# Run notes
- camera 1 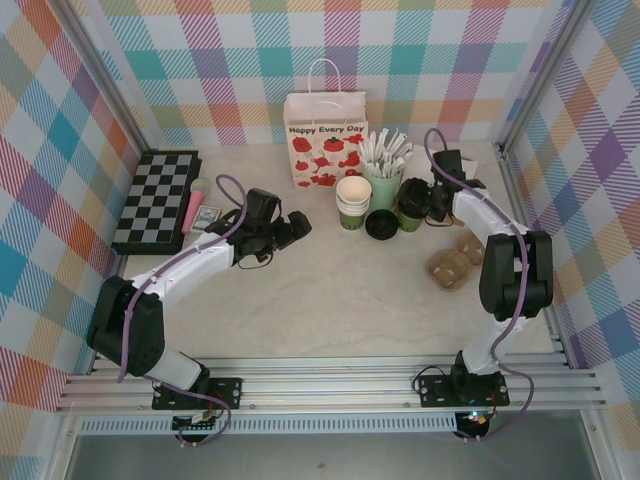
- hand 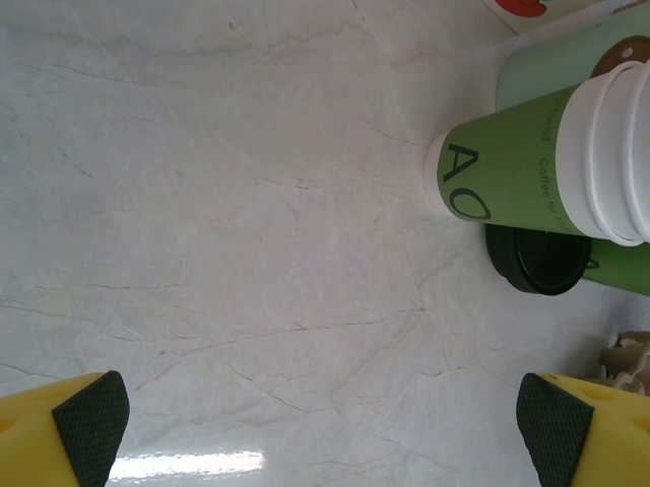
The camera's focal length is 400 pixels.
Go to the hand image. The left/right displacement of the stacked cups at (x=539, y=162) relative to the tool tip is 11 cm to the right.
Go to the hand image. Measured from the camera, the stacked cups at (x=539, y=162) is 20 cm away.
